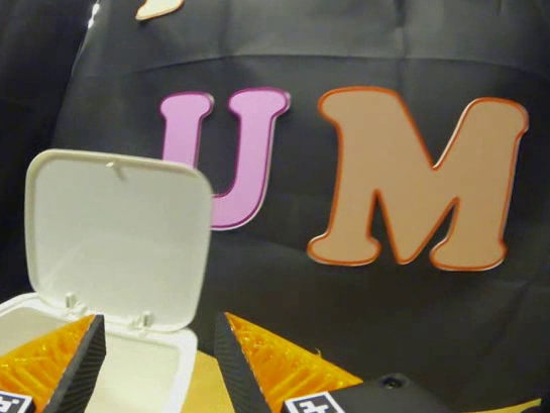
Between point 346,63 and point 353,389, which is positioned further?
point 346,63

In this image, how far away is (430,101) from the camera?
44.4cm

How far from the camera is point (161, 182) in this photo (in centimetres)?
25.8

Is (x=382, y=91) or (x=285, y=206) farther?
(x=285, y=206)

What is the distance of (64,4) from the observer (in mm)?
717

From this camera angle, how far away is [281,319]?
566 mm

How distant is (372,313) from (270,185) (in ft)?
0.97

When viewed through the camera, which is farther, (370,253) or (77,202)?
(370,253)

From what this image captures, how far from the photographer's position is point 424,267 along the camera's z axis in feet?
1.51

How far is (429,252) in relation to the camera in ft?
1.50

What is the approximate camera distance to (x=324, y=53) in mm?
514

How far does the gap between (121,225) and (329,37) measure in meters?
0.49

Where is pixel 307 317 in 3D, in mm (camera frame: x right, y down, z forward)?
(67, 211, 546)

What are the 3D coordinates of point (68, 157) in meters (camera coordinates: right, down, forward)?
(-0.171, -0.049, 0.238)

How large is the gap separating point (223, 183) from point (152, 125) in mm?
229

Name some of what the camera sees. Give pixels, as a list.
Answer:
- bin [99, 404]

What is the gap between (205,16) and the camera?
2.062 feet

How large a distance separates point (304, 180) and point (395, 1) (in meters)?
0.41
